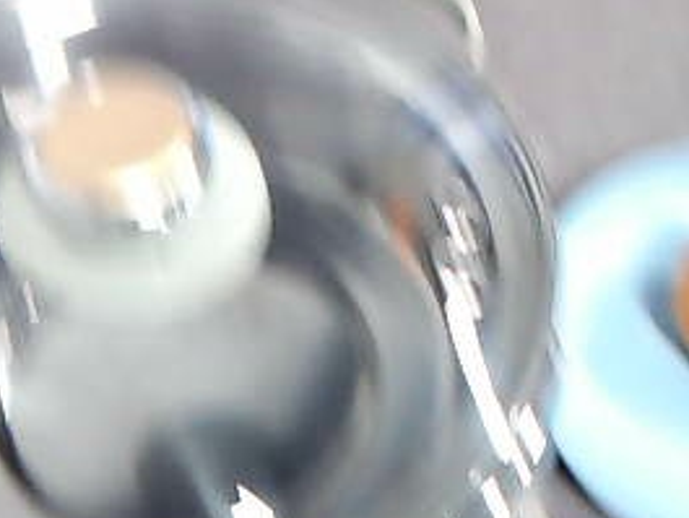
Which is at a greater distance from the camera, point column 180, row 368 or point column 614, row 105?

point column 614, row 105

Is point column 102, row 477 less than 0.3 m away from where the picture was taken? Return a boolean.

False

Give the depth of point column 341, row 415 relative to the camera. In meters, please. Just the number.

0.460

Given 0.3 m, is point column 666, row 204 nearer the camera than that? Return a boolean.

False

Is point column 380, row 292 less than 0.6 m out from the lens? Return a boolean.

True

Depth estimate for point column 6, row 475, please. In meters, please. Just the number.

0.439

